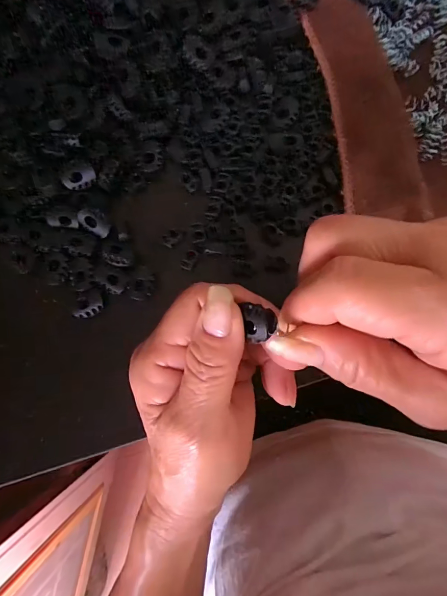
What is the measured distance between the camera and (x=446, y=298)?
0.339 feet

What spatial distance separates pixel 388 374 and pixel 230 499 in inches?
10.18

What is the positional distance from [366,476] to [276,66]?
0.988ft

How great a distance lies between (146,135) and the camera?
231 mm

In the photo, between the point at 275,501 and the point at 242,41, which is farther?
the point at 275,501

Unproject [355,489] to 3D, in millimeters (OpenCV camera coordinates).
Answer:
(99, 143, 266)

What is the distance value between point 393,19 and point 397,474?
0.322 meters

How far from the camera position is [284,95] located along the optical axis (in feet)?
0.758

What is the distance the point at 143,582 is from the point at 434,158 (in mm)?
294

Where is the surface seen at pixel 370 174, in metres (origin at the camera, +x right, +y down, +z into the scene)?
(0.089, -0.075, 0.217)

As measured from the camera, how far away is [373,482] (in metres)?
0.269

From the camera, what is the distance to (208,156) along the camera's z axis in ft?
0.757

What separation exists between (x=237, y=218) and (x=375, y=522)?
226 millimetres

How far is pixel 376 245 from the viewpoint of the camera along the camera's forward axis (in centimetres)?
12.3

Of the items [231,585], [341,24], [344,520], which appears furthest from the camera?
[231,585]

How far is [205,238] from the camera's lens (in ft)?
0.738

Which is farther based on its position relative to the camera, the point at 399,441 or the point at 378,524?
the point at 399,441

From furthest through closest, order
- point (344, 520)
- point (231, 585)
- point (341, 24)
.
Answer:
point (231, 585) > point (344, 520) > point (341, 24)

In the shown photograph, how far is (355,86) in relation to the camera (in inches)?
8.74

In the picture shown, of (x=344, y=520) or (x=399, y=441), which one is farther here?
(x=399, y=441)

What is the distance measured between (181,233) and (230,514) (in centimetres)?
25.7

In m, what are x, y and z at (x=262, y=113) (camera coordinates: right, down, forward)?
(0.025, -0.121, 0.232)

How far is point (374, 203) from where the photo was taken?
214mm
